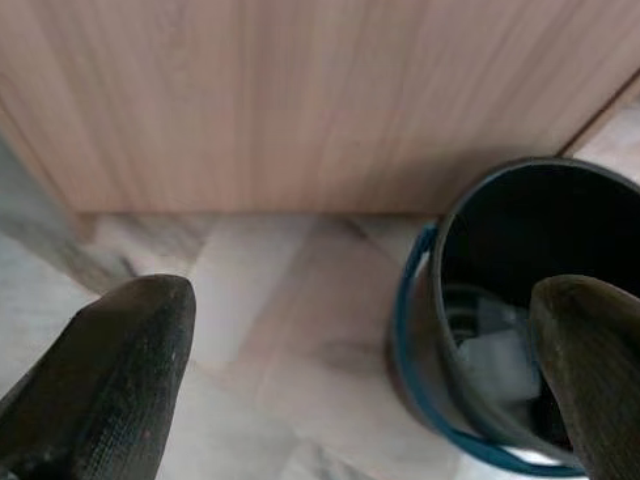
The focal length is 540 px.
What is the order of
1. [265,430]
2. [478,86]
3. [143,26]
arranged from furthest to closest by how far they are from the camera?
[265,430], [478,86], [143,26]

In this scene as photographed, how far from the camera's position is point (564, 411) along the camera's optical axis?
9.1cm

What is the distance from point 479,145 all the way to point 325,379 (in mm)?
343

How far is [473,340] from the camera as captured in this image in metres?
0.70

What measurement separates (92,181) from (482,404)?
17.94 inches

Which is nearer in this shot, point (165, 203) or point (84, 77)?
point (84, 77)

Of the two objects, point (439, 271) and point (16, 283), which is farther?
point (16, 283)

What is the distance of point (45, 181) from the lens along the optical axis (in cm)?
56.1

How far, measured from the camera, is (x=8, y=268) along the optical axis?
69.8 centimetres

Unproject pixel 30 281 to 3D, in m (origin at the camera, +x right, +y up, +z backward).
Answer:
(-0.378, -0.055, -0.693)

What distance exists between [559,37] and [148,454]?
445mm

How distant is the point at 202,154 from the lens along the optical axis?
0.55 m

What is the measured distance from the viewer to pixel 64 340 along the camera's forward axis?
0.07 metres

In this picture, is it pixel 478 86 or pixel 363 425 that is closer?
pixel 478 86

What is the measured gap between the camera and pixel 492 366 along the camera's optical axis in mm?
682

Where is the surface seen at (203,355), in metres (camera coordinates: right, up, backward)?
(-0.149, -0.147, -0.675)

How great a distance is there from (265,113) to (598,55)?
0.29m

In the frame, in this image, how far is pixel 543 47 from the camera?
0.43 meters

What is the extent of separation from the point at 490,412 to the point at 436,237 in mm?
148

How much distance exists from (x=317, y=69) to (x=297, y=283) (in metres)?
0.35

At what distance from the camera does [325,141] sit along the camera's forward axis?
535mm

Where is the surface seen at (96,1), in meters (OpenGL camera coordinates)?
(-0.151, 0.160, -0.362)

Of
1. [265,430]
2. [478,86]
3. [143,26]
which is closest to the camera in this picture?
[143,26]
